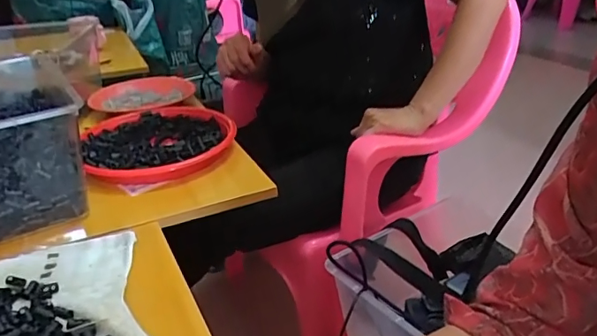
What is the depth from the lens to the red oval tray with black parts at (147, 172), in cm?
78.4
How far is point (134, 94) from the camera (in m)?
0.993
